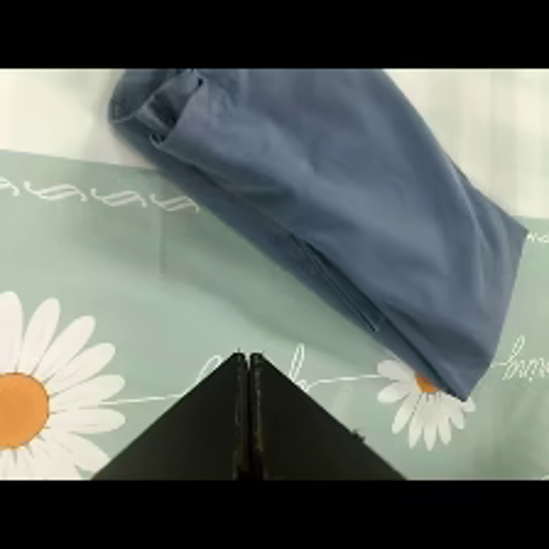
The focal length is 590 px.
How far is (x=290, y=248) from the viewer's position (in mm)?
395

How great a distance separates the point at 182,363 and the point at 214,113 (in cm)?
15.2

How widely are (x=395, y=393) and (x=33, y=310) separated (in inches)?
10.56

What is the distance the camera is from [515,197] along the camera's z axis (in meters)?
0.54

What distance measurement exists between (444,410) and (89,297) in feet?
0.98

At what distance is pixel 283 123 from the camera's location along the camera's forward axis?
1.258 ft

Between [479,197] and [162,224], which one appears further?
[479,197]

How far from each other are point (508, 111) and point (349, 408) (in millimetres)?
318

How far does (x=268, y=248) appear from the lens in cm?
38.4

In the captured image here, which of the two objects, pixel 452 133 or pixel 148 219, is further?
pixel 452 133

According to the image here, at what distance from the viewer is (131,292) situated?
1.088ft

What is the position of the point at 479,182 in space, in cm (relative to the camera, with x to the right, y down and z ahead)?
(19.3, -8.8, 50.9)

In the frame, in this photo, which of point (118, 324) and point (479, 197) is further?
point (479, 197)

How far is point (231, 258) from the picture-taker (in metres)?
0.37

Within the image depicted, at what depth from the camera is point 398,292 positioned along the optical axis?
1.361 ft

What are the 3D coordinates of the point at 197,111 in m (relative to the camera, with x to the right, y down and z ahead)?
(-0.035, -0.102, 0.349)

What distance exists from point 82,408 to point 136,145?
0.15 metres

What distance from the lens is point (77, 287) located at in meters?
0.32

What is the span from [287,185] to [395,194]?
9.9 centimetres

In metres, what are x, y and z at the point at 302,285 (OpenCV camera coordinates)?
(0.032, 0.001, 0.399)

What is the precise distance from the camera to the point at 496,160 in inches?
20.59
